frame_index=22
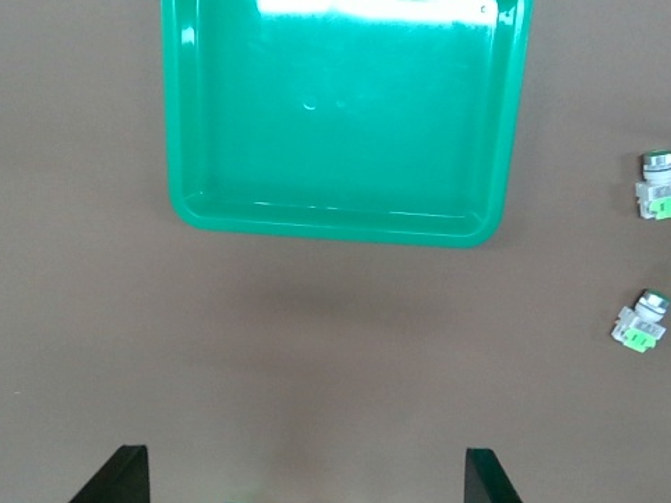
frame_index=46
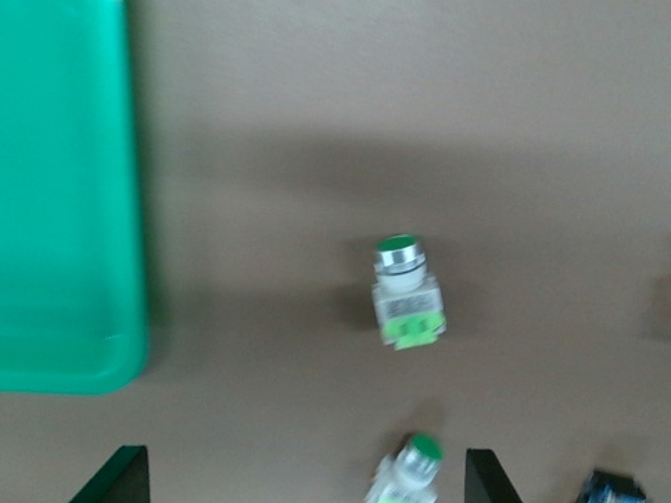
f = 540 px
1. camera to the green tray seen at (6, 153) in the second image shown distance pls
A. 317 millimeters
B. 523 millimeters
A.
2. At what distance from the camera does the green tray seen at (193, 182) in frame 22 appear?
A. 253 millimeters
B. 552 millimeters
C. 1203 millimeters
B.
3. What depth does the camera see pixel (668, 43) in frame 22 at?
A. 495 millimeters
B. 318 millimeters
A.
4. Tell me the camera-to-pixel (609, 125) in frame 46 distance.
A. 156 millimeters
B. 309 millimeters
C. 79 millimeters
B.
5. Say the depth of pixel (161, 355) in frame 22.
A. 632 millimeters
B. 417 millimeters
A.
